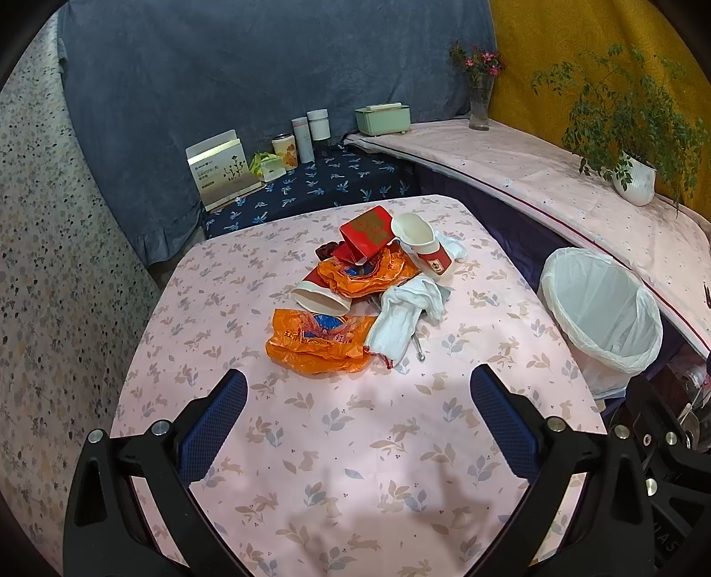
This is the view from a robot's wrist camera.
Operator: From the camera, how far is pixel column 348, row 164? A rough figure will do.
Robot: 94 centimetres.
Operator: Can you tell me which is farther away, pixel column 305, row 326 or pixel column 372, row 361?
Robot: Pixel column 305, row 326.
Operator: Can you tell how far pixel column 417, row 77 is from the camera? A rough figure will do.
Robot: 95 centimetres.
